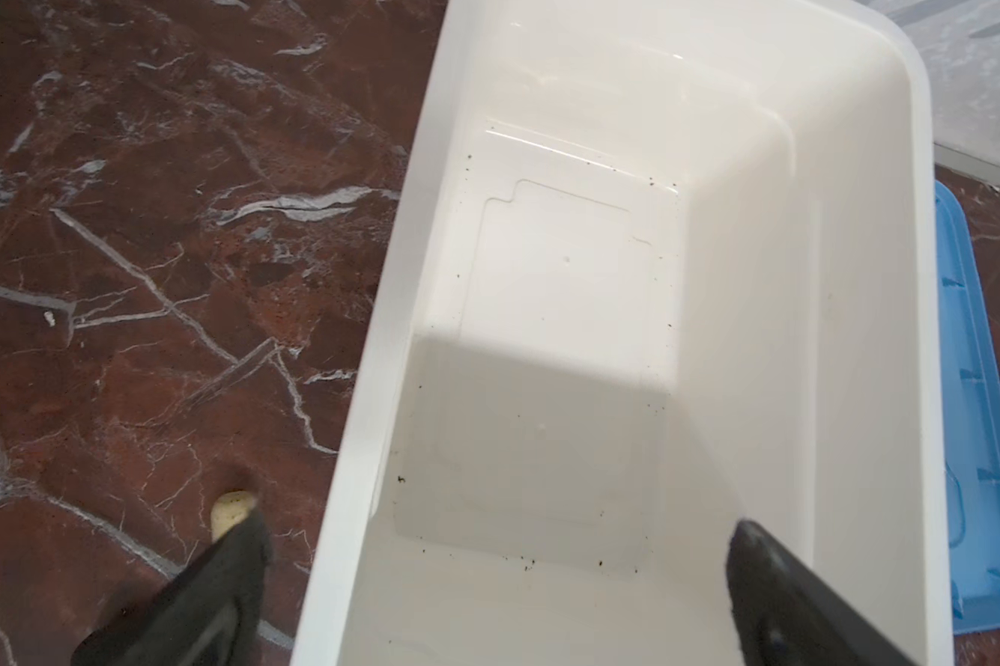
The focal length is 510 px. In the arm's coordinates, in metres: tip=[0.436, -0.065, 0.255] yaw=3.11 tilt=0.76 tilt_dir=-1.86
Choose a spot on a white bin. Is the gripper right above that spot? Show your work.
White bin: pixel (650, 355)
Going straight down, the gripper lands at: (403, 454)
Gap right in the picture ≈ 0.177 m
Gap up in the picture ≈ 0.061 m
Picture right, in the arm's axes = (cos(yaw), sin(yaw)) = (cos(3.11), sin(3.11)) = (-1.000, 0.032)
Picture up, in the arm's axes = (-sin(yaw), cos(yaw)) = (-0.032, -1.000)
Move = gap right · picture right + gap up · picture up = 0.177 · (-1.000, 0.032) + 0.061 · (-0.032, -1.000) = (-0.179, -0.055) m
Goal = tip + move = (0.436, -0.065) + (-0.179, -0.055) = (0.257, -0.120) m
Distance to move = √((-0.179)² + (-0.055)²) = 0.187 m
Lined up (within 0.02 m)? 0.187 ≥ 0.02, so no
